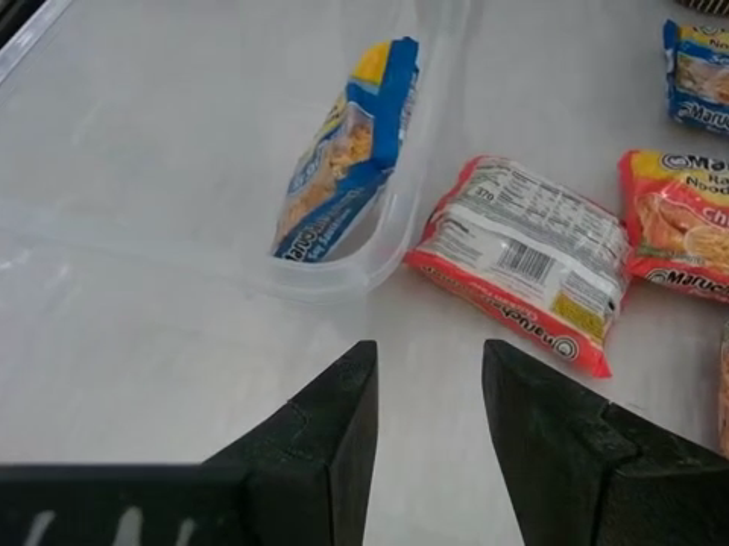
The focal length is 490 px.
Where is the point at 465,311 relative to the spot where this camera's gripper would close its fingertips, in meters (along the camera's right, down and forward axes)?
(0.049, 0.005, 0.205)

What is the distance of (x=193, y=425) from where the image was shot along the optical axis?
0.285 meters

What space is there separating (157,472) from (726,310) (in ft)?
1.217

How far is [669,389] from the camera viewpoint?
0.285m

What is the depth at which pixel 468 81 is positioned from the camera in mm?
414

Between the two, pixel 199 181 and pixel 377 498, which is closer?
pixel 377 498

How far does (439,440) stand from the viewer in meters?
0.276

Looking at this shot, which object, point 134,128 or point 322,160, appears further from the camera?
point 134,128

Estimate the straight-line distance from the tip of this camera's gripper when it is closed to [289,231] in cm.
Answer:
18.8

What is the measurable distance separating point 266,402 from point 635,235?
0.821ft

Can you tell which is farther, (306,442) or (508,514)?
(508,514)

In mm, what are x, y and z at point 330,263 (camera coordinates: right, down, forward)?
(-23, -7, 334)

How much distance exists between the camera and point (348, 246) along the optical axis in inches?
13.35

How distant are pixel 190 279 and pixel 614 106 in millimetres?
357

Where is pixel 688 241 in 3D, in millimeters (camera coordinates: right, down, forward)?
(198, -19, 289)

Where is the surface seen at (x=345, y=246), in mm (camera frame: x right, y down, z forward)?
(-13, -18, 339)

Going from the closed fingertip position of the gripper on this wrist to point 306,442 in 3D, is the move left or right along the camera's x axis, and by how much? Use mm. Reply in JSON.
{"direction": "left", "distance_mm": 23}

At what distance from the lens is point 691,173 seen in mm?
321

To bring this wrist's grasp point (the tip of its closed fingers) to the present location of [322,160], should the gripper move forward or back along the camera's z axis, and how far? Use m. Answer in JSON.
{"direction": "forward", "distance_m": 0.154}

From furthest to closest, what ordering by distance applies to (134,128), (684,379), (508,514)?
(134,128) > (684,379) > (508,514)

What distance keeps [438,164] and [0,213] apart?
0.315 metres

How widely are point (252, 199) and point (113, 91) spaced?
0.167 metres

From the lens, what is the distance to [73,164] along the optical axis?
0.378m

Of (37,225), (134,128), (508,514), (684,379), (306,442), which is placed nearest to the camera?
(306,442)

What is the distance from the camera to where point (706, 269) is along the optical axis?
0.278 m

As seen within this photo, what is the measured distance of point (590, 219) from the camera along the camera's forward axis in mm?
308

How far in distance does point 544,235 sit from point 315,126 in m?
0.199
